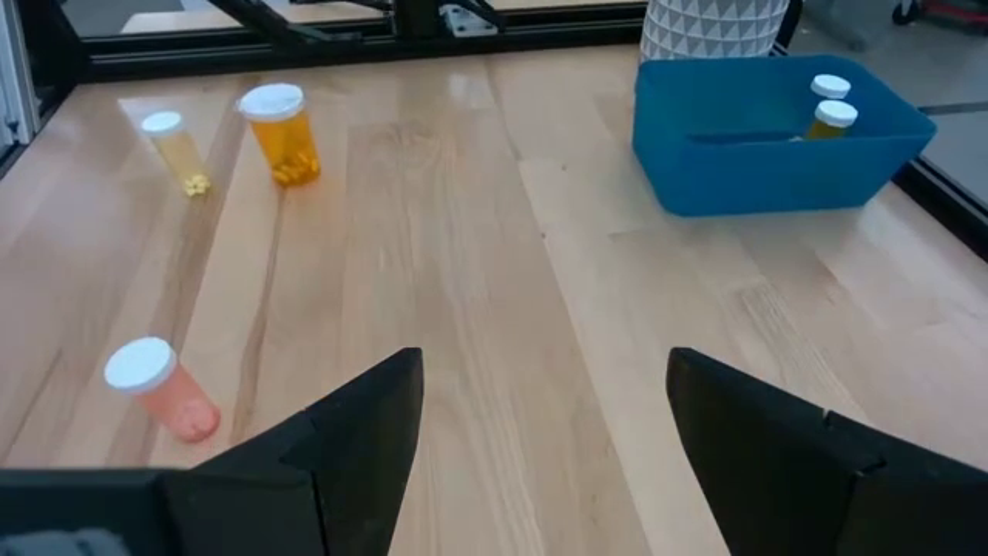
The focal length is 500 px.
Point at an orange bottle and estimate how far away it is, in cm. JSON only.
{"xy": [281, 132], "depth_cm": 36.5}
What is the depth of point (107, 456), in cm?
25.1
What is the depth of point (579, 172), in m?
0.414
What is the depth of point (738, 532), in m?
0.081
